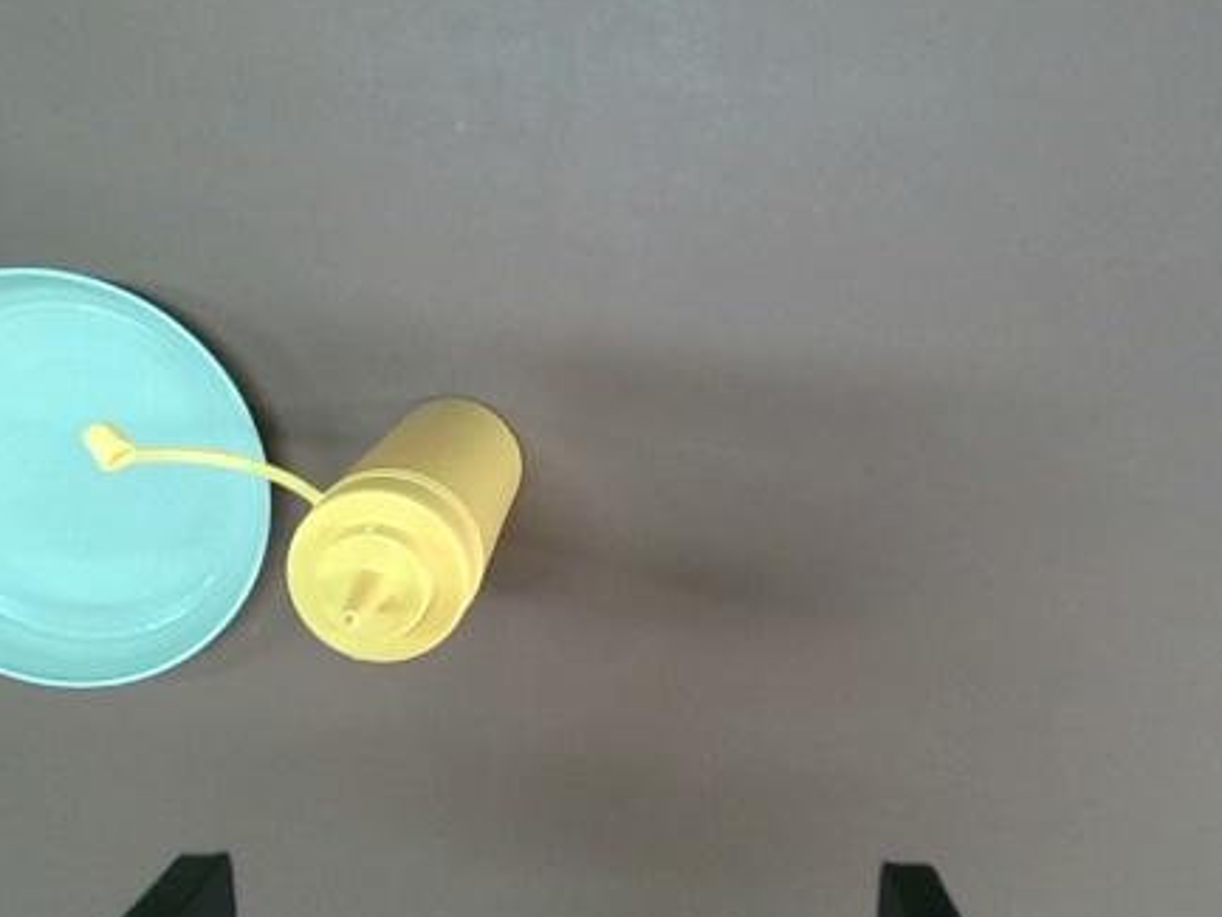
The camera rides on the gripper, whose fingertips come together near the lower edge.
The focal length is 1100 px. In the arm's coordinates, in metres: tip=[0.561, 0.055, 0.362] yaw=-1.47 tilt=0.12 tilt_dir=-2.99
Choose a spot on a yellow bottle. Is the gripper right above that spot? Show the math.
Yellow bottle: at (390, 551)
Going straight down, the gripper lands at: (602, 433)
Error right in the image ≈ -0.067 m
Error up in the image ≈ -0.006 m
Image right, in the arm's axes = (cos(yaw), sin(yaw)) = (cos(-1.47), sin(-1.47)) = (0.101, -0.995)
Image up, in the arm's axes = (-sin(yaw), cos(yaw)) = (0.995, 0.101)
Move = error right * image right + error up * image up = -0.067 * (0.101, -0.995) + (-0.006) * (0.995, 0.101) = (-0.013, 0.066) m
Goal = tip + move = (0.561, 0.055) + (-0.013, 0.066) = (0.548, 0.121) m
Length of the move = sqrt((-0.013)^2 + 0.066^2) = 0.067 m
Lined up (within 0.02 m)? 0.067 >= 0.02, so no
